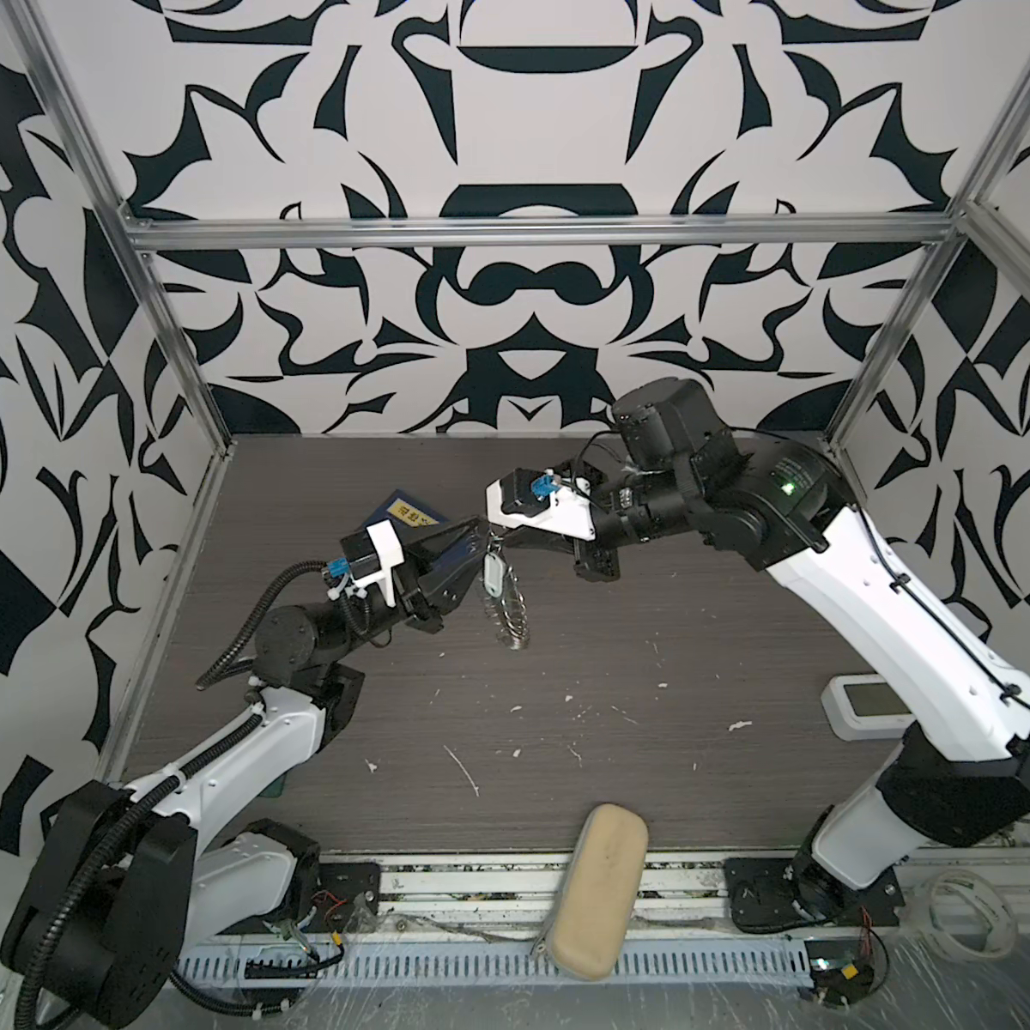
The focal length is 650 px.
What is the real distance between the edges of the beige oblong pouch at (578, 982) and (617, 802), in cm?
18.4
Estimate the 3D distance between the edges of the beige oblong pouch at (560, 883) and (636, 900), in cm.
8.7
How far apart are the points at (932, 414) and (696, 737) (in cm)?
62.3
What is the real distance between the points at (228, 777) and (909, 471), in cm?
108.8
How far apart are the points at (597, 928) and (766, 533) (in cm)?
52.8
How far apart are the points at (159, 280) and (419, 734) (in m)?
0.793
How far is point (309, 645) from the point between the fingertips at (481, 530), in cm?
19.0
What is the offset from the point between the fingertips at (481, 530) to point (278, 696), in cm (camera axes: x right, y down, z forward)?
-18.5, 15.1, -3.6
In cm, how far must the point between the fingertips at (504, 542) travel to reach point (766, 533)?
25.3
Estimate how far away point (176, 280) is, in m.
1.013
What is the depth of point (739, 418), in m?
1.251
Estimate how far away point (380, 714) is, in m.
0.891
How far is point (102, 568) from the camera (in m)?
0.936
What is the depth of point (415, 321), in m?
1.088
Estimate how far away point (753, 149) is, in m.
0.874
